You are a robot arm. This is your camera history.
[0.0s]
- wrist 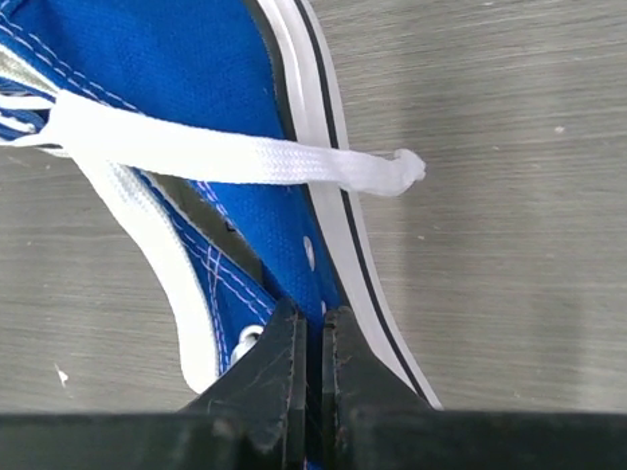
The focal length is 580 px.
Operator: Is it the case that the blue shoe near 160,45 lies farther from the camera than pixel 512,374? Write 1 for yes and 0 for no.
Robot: 0
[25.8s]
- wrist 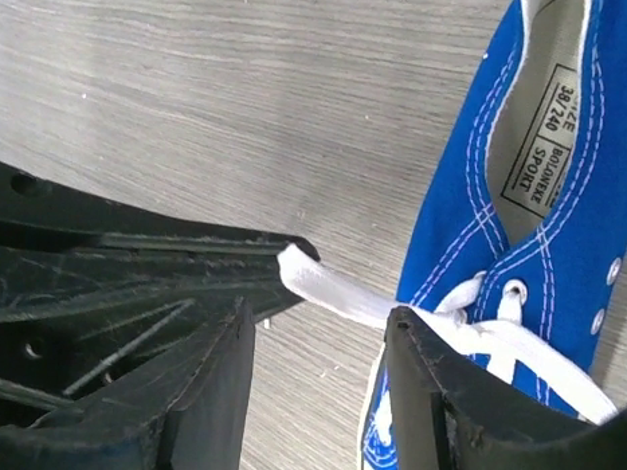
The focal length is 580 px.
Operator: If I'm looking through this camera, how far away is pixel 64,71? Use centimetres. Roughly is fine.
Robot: About 42 centimetres from the camera.
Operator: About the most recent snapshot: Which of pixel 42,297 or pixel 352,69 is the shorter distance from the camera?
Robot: Pixel 42,297 is nearer.
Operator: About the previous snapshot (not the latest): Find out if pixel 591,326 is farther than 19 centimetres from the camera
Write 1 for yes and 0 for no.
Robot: 1
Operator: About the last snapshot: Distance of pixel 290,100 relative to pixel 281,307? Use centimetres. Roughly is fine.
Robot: Estimated: 15 centimetres.
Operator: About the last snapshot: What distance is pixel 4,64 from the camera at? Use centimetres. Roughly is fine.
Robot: 48 centimetres or so.
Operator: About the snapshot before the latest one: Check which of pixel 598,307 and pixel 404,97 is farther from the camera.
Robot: Pixel 404,97 is the farther one.
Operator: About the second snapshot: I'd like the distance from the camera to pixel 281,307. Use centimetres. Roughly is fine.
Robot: Its depth is about 17 centimetres.
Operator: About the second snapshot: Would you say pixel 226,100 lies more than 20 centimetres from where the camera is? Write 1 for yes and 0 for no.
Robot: 1
